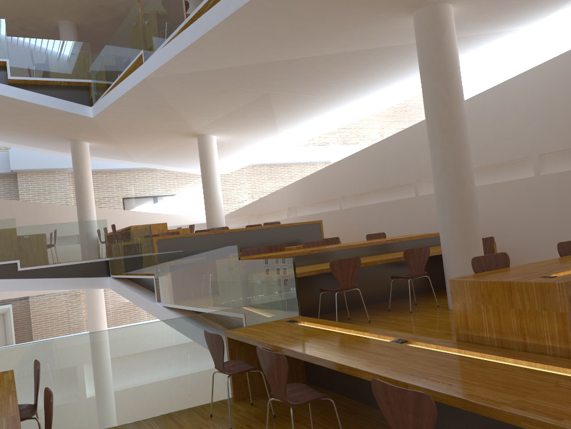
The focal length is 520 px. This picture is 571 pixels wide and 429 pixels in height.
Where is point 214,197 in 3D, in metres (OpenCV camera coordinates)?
(-1.60, -0.39, 11.77)

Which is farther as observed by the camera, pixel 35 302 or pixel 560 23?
pixel 35 302

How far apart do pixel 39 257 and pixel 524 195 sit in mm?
8319

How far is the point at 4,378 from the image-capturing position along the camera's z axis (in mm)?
3611

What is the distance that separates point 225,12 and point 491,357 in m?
4.38

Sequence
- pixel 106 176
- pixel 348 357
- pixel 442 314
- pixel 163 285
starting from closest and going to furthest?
pixel 348 357 < pixel 442 314 < pixel 163 285 < pixel 106 176

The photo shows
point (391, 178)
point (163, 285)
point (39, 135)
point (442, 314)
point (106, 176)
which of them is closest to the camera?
point (442, 314)

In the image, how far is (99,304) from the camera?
1262 centimetres

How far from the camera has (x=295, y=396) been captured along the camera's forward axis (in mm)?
3220

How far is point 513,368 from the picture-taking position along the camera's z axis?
2534 mm

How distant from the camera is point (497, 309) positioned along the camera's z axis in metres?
2.95

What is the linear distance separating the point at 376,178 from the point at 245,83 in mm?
2965

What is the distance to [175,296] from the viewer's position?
24.6 feet

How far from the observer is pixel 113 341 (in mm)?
4211

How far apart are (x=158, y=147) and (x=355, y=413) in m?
10.6

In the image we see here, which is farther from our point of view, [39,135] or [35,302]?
[35,302]

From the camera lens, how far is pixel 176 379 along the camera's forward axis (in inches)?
173

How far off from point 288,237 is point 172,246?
214cm

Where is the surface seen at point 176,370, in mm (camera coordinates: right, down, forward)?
(-916, 1319, 4396)

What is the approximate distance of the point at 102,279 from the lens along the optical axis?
1025 cm

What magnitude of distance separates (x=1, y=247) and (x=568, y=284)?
373 inches

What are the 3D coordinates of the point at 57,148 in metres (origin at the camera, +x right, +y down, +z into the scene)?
(-6.08, -1.77, 13.93)

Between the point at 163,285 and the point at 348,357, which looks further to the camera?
the point at 163,285
